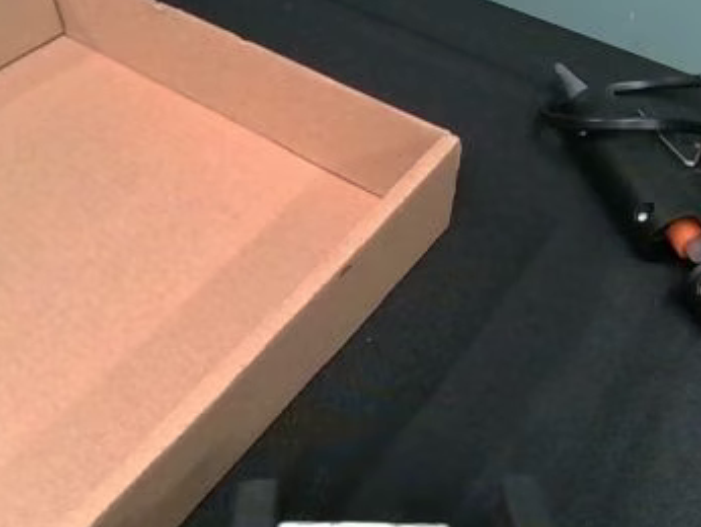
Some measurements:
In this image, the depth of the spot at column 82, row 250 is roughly 10.3 inches.
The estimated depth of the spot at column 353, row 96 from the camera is 10.2 inches.
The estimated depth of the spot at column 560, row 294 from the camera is 10.0 inches.
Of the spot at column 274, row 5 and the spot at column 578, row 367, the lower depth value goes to the spot at column 578, row 367.
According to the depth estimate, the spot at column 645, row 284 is 10.1 inches from the camera.
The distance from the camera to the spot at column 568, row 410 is 9.0 inches.
